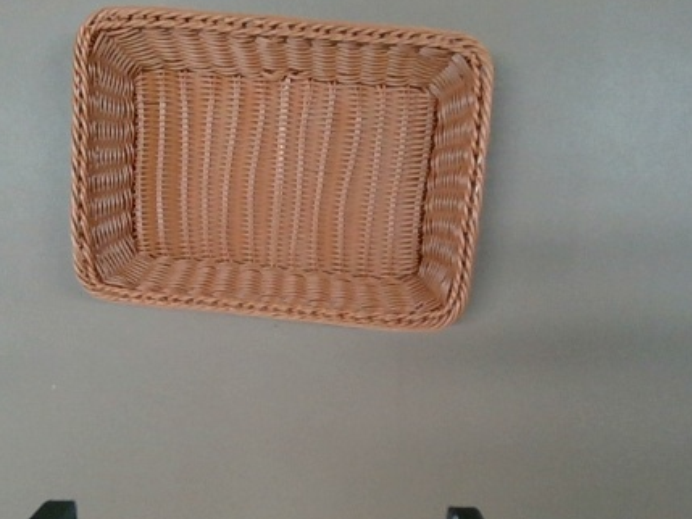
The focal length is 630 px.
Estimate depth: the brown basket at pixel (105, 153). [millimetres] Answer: About 549 millimetres.
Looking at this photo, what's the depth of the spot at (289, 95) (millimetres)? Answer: About 576 millimetres.
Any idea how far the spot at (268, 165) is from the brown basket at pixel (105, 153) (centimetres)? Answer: About 14.6 centimetres.
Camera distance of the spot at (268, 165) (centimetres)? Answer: About 58.2 centimetres.
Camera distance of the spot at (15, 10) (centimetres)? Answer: About 56.8 centimetres.
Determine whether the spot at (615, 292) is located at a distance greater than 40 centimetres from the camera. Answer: Yes.
